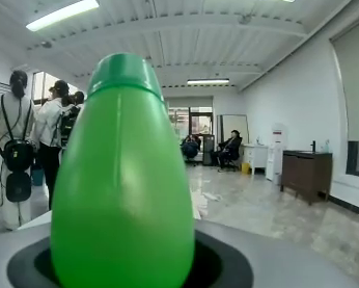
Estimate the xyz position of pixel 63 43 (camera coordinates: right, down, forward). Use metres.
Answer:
(-2.055, -1.977, 2.086)

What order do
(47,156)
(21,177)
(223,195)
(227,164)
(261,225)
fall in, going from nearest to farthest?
(21,177)
(47,156)
(261,225)
(223,195)
(227,164)

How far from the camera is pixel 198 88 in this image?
5.123 m

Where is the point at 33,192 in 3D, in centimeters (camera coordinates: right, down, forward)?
(-236.7, 88.3, 181.1)

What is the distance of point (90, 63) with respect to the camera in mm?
3361

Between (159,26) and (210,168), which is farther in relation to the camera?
(210,168)

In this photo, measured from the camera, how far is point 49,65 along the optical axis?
278.3 cm

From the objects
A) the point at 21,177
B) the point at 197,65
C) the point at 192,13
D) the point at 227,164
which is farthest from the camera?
the point at 227,164

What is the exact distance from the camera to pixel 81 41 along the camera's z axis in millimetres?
2118

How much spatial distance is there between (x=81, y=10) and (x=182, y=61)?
2.896 meters

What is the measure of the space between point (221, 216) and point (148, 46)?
3.377m

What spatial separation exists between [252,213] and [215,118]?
12.149ft

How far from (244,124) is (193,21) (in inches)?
155.12

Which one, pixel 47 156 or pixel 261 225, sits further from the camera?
pixel 261 225

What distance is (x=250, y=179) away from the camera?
3.905 metres

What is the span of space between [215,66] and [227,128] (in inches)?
81.54

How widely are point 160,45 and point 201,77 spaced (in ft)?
6.181

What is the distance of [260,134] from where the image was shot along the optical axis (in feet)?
15.578

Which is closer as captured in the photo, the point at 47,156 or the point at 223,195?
the point at 47,156

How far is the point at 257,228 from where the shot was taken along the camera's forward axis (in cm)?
169.4

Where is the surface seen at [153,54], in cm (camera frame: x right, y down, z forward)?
(-49.8, -210.8, 337.7)

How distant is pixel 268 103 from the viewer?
4.225 metres

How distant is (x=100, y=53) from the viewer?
2.957 meters
